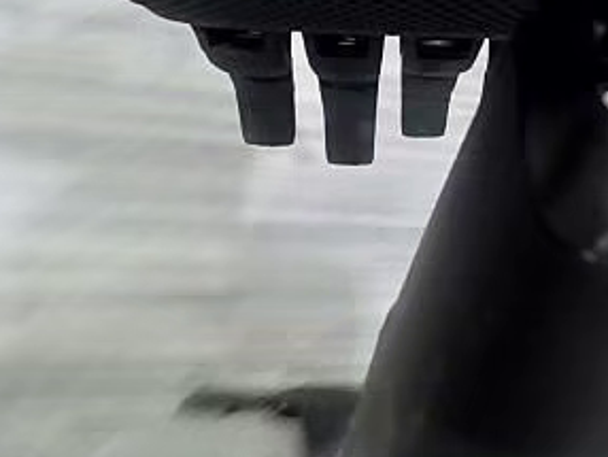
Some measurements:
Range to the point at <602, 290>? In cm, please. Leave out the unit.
6.0

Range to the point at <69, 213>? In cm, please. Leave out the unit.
61.5

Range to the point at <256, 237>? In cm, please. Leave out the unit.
62.8

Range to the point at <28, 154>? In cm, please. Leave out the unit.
61.4

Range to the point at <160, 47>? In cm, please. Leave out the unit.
63.4

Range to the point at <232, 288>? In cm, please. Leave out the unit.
62.3

